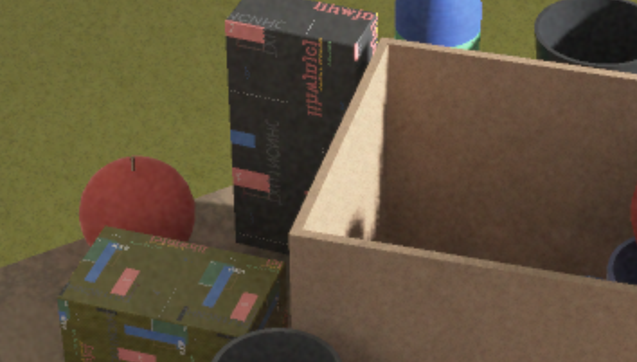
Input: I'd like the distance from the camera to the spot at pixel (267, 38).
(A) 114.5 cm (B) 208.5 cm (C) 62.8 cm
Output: (A) 114.5 cm
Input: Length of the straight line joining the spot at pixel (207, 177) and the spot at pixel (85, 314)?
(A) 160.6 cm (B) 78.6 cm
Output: (A) 160.6 cm
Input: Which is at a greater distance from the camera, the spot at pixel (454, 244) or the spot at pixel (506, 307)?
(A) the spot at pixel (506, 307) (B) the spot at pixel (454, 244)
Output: (B) the spot at pixel (454, 244)
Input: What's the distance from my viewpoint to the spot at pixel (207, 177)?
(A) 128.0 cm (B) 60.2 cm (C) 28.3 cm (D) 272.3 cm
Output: (D) 272.3 cm
